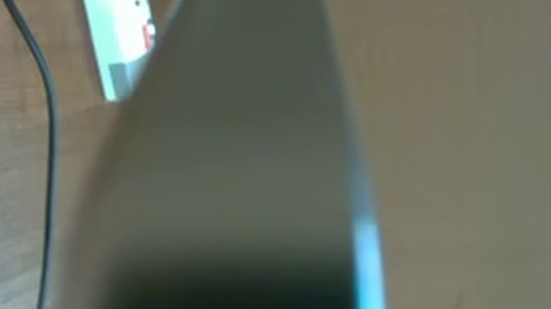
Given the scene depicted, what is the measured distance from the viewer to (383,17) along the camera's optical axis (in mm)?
772

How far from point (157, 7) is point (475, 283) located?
51.5cm

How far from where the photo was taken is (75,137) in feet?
1.538

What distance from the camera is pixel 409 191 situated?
2.647 ft

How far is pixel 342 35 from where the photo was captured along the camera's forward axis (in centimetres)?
79.1

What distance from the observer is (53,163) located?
0.440 meters

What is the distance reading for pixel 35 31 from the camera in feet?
1.418

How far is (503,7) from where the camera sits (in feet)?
2.403

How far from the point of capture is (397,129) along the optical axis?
79.4cm

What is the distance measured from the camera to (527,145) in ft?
2.480

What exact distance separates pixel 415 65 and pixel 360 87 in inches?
2.72

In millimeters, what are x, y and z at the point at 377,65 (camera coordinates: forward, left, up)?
(785, -121, 105)

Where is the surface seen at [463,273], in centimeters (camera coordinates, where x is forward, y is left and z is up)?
(81.3, -23.8, -15.1)

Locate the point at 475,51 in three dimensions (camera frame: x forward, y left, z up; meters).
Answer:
(0.750, -0.228, 0.117)
